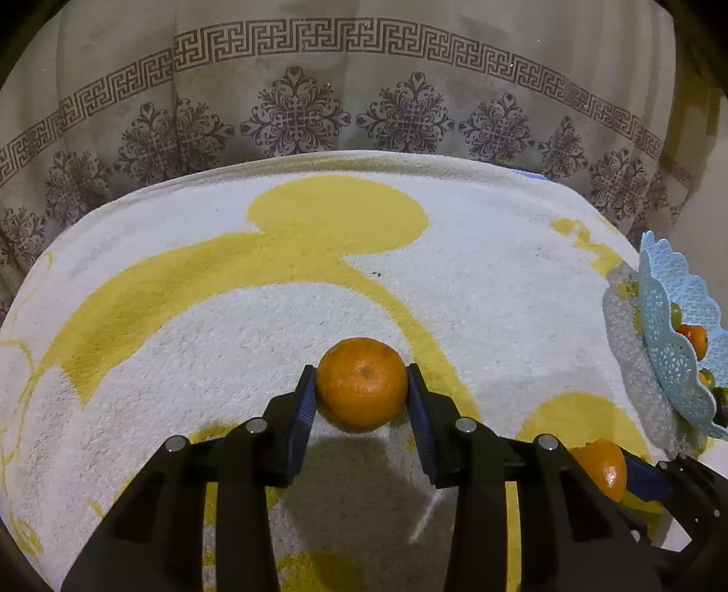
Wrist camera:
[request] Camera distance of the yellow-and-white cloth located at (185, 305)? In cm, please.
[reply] 14.7 cm.
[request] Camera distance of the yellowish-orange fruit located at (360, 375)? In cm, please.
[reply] 10.3 cm.
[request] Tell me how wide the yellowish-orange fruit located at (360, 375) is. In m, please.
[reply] 0.036 m.
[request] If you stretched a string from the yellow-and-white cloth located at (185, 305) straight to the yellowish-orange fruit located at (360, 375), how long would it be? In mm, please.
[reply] 118 mm.
